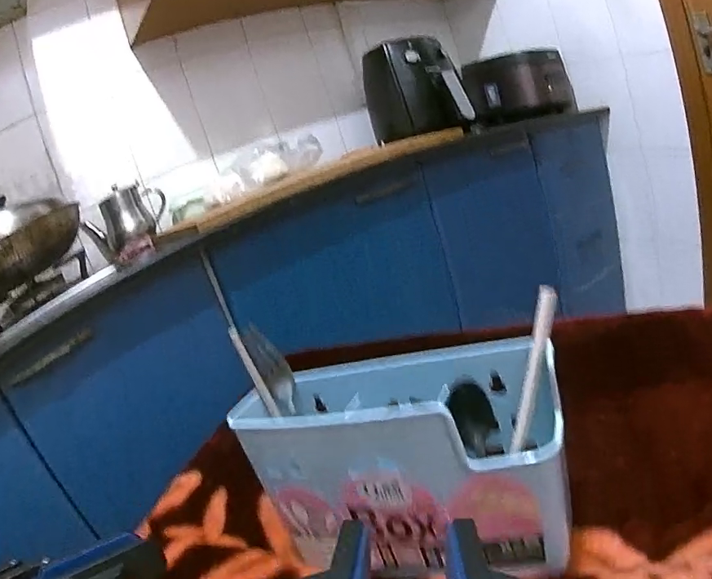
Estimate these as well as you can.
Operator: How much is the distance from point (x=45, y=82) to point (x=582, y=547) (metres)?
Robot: 1.377
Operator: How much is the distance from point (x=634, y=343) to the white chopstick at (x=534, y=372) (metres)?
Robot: 0.241
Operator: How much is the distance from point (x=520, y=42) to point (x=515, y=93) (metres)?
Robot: 0.340
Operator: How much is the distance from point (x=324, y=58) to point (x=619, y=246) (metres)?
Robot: 1.098
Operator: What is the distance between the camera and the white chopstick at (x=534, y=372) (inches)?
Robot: 10.0
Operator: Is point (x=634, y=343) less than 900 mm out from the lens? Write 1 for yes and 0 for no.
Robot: 1
